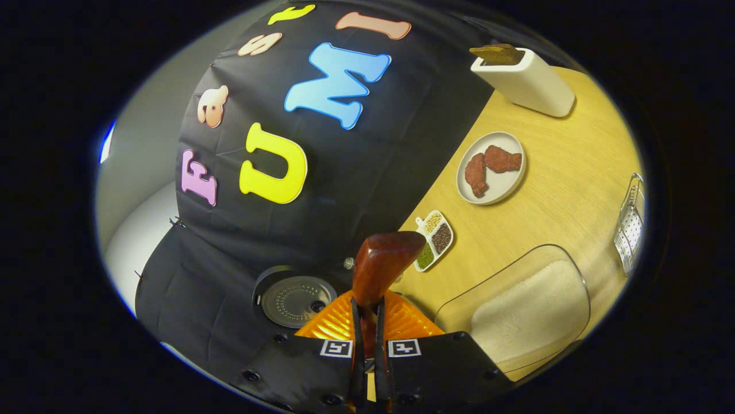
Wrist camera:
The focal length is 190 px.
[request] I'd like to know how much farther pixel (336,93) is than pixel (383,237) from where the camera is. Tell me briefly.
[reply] Depth difference is 464 millimeters.
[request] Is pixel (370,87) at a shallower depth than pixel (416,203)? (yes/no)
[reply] Yes.
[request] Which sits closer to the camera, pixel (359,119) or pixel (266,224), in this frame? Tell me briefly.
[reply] Pixel (359,119) is closer.
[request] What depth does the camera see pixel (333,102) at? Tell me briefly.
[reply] The depth is 569 millimeters.
